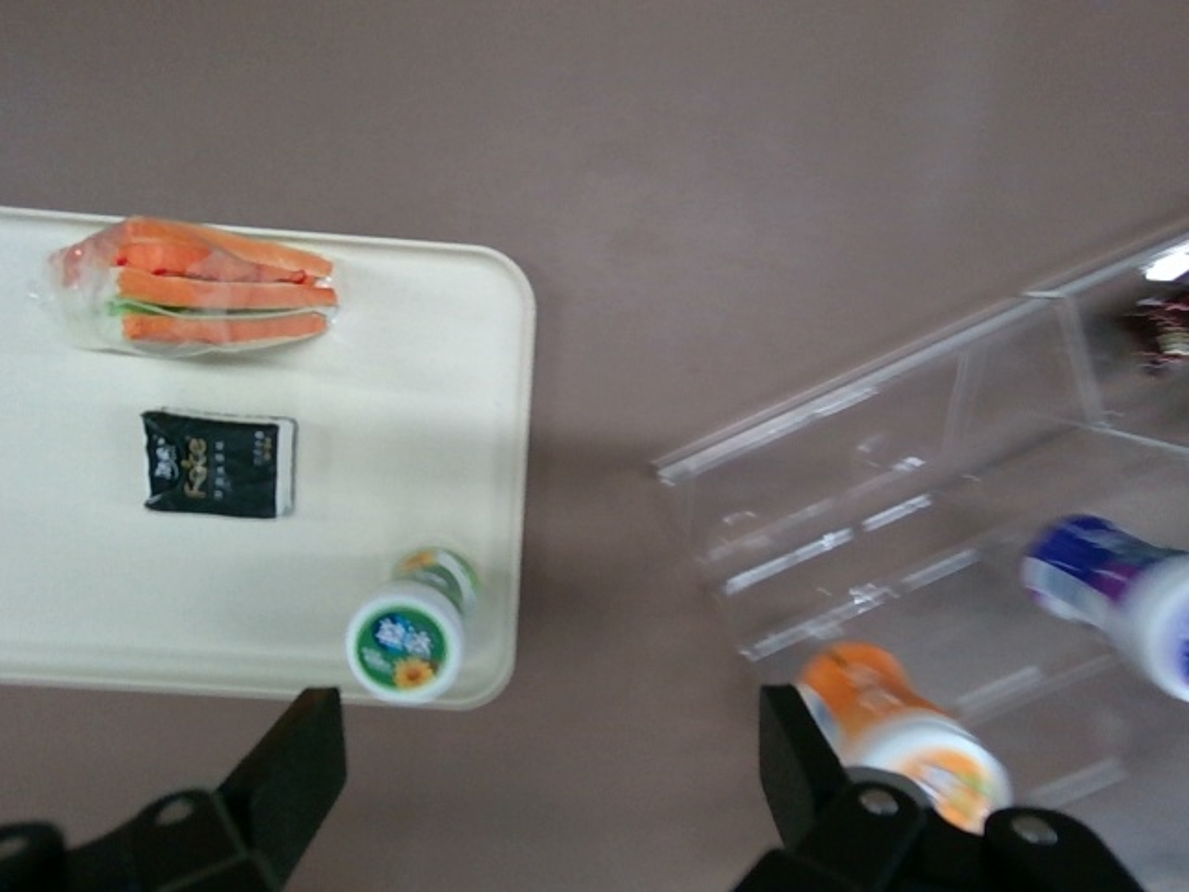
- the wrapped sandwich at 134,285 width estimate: 61 millimeters
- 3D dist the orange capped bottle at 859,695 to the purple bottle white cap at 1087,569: 109 millimeters
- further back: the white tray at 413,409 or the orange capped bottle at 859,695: the white tray
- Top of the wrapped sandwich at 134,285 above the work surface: 78 millimeters
